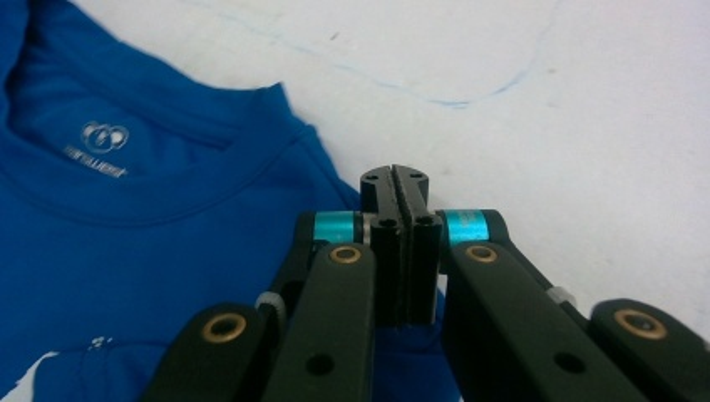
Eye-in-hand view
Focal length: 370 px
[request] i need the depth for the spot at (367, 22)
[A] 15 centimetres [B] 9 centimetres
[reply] A
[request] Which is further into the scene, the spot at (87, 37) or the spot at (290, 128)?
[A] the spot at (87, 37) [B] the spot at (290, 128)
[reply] A
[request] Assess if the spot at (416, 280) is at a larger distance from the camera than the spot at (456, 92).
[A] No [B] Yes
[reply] A
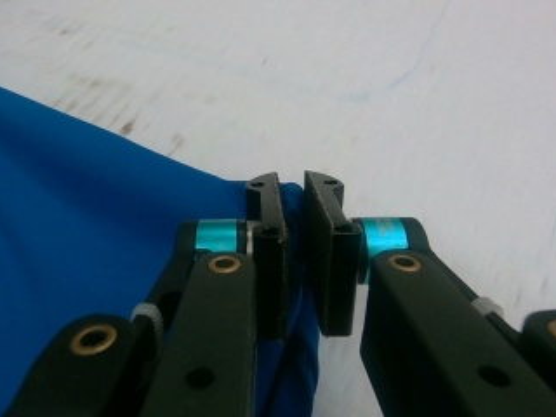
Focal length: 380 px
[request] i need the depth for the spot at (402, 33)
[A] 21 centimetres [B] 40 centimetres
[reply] A
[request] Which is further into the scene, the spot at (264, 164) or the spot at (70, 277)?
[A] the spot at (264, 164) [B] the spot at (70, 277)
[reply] A
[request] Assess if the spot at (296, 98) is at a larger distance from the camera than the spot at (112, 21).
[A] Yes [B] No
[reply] B
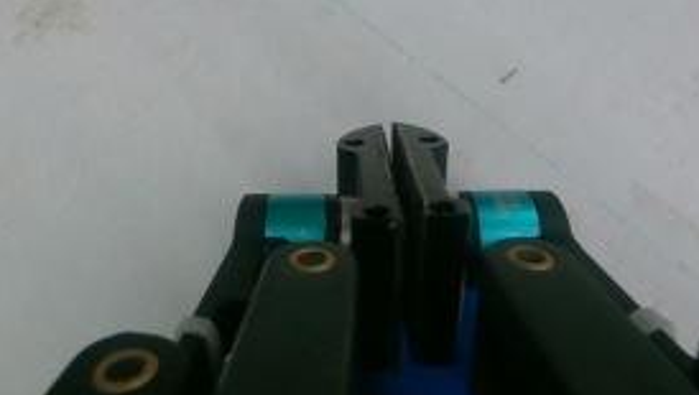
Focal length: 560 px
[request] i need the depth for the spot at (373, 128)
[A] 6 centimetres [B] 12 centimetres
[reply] B
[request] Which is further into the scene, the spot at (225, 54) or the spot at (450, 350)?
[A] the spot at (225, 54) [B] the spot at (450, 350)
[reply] A
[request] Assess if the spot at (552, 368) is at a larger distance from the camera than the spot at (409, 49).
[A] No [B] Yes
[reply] A
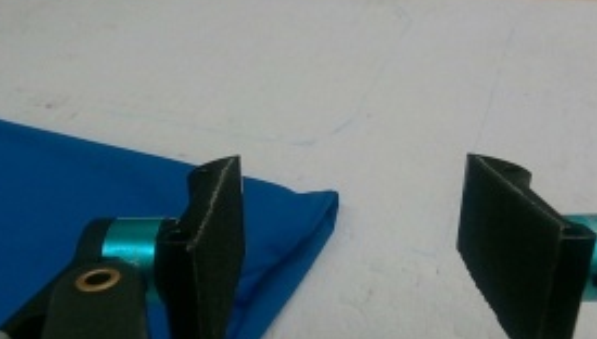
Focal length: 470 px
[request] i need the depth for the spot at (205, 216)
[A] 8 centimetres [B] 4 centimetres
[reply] A
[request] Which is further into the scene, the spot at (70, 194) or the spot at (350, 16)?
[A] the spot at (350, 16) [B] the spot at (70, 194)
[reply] A
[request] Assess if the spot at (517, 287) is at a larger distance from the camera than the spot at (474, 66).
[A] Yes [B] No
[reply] B
